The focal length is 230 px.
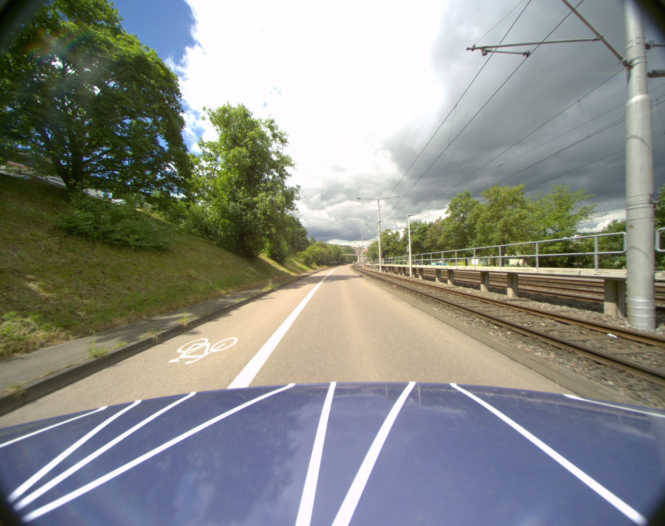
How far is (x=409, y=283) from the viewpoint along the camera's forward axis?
1674cm

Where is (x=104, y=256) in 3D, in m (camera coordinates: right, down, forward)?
(-8.12, -0.32, 8.25)

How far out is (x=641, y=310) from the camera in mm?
4794

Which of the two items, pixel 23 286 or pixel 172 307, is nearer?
pixel 23 286

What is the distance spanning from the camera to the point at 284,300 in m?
11.0

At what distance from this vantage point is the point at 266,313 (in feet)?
27.2

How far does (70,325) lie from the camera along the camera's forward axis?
16.9ft

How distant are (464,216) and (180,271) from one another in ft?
108

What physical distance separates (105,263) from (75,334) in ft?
13.5

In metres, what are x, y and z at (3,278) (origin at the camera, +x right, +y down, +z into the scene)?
(-7.49, 0.30, 5.30)

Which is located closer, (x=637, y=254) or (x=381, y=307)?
(x=637, y=254)

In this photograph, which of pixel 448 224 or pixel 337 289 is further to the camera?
pixel 448 224

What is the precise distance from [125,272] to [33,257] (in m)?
2.13

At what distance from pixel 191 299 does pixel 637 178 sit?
12898 mm

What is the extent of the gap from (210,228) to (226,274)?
12641mm

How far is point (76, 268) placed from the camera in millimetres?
6903

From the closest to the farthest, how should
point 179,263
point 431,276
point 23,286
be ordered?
point 23,286 < point 179,263 < point 431,276

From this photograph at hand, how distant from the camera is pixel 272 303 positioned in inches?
405

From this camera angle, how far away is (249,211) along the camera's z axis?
22.2m

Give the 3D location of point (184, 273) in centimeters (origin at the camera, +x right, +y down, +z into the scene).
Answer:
(-701, 39, 1098)

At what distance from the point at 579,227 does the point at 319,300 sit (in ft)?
153

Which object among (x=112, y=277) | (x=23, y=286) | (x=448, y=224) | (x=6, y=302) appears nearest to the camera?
(x=6, y=302)

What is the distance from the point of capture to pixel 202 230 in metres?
22.5
